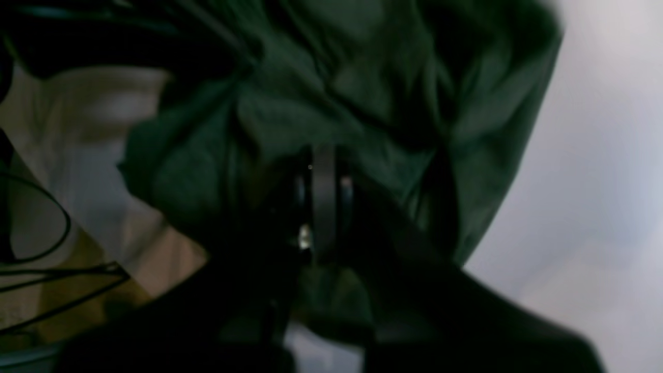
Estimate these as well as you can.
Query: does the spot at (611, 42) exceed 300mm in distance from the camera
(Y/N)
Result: N.
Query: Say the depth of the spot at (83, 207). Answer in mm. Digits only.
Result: 284
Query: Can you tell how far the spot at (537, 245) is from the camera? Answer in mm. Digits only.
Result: 136
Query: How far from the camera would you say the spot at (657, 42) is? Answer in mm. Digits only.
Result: 123
